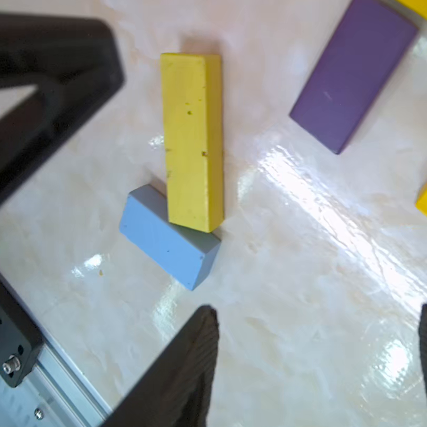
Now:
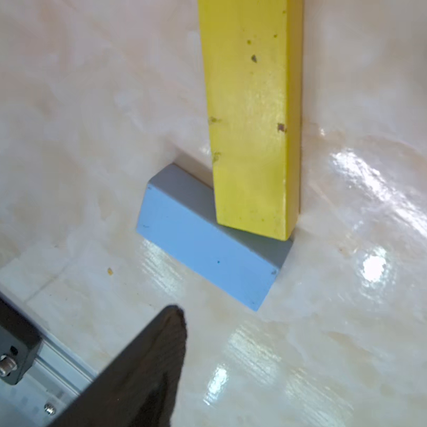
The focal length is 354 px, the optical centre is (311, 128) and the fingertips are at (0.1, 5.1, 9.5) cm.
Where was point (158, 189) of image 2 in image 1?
[135, 198]
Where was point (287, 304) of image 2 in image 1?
[219, 293]
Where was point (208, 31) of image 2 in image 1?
[166, 98]
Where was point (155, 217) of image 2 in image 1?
[131, 219]
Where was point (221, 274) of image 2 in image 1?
[171, 262]
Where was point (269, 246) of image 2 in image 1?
[200, 238]
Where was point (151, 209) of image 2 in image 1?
[129, 213]
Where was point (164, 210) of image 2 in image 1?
[137, 214]
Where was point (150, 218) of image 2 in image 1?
[128, 220]
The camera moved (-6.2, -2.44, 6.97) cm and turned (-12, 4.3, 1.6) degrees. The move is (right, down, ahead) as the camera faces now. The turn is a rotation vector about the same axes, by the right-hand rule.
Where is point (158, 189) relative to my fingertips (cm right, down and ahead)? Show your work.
In image 1: (135, 198)
Lens distortion: small
With the camera's turn undone = (135, 198) rotated by (12, -4.3, -1.6) degrees = (106, 130)
Disparity in y = 130 - 189 = -59 px
Pixels from centre = 130 - 128 = 2 px
Depth = (focal length * move down - pixels from centre * move ahead) / disparity = (354 * (-2.44) - 2 * 6.97) / (-59) = (-863.76 - 13.94) / (-59) = -877.7 / (-59) = 14.9 cm
Right of the camera ≈ -6.4 cm
Down from the camera ≈ 2.4 cm
From the fingertips = (right, down, depth) - fingertips = (-6.4, 2.4, 14.9) - (0.1, 5.1, 9.5) = (-6.5, -2.7, 5.4) cm
Between the fingers? no
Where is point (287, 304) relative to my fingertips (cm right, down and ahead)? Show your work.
In image 1: (219, 293)
Lens distortion: small
With the camera's turn undone = (219, 293) rotated by (12, -4.3, -1.6) degrees = (201, 215)
Disparity in y = 215 - 304 = -89 px
Pixels from centre = 215 - 128 = 87 px
Depth = (focal length * move down - pixels from centre * move ahead) / disparity = (354 * (-2.44) - 87 * 6.97) / (-89) = (-863.76 - 606.39) / (-89) = -1470.15 / (-89) = 16.5 cm
Right of the camera ≈ -1.1 cm
Down from the camera ≈ 7.6 cm
From the fingertips = (right, down, depth) - fingertips = (-1.1, 7.6, 16.5) - (0.1, 5.1, 9.5) = (-1.2, 2.5, 7.0) cm
Between the fingers? no
